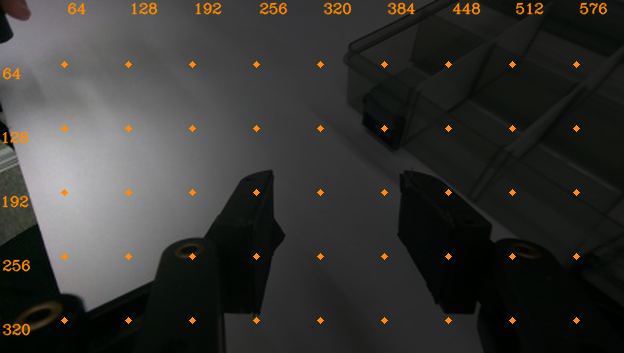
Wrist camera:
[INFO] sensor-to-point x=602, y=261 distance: 11.6 cm
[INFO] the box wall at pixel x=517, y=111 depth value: 18.4 cm
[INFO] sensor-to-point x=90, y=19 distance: 28.0 cm
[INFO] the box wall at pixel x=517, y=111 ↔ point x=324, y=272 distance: 14.5 cm
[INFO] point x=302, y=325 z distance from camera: 13.3 cm
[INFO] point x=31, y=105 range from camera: 21.8 cm
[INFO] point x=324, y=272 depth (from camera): 14.5 cm
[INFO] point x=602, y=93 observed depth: 20.2 cm
